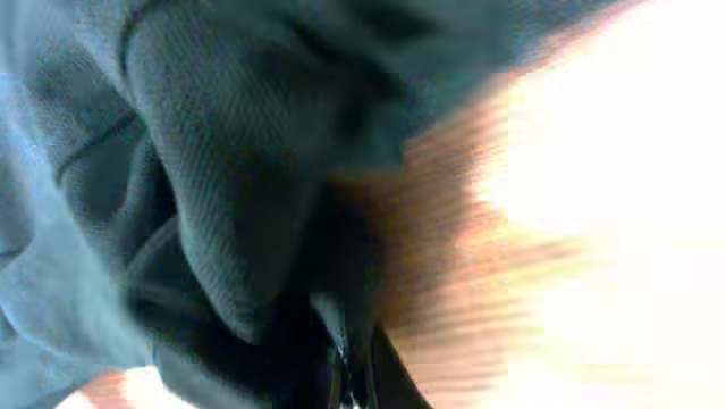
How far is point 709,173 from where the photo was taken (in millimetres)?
65

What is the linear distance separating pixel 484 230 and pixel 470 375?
1.86 inches

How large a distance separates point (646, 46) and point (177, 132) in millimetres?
92

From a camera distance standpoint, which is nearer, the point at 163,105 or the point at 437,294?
the point at 163,105

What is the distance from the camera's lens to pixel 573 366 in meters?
0.090

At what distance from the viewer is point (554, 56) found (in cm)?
6.9

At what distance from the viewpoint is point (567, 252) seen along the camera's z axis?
82 millimetres

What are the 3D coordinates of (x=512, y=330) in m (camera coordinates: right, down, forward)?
(0.040, 0.033, 0.095)

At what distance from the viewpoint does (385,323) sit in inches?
4.55

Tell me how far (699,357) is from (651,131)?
4.9cm

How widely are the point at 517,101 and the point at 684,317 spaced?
5.6 centimetres

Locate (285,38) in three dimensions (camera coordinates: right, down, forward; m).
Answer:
(-0.017, -0.038, 0.083)

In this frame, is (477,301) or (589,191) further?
(477,301)

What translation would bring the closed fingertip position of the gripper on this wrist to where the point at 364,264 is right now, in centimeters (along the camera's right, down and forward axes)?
(0.2, -1.8, 0.6)

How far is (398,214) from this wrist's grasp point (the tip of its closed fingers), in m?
0.034

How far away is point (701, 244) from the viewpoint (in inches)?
2.73

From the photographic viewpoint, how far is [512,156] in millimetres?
80

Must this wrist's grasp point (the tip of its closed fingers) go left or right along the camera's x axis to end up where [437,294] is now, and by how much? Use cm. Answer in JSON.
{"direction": "right", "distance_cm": 2.2}

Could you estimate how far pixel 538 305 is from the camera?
0.089m

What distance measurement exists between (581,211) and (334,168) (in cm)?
5.6

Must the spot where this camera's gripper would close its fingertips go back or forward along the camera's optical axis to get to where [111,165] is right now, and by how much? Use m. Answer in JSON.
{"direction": "forward", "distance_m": 0.025}

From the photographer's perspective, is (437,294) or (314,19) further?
(437,294)

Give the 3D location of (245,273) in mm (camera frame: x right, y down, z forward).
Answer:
(-27, 17, 89)

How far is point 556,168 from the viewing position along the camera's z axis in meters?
0.077

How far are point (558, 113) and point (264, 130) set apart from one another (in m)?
0.061
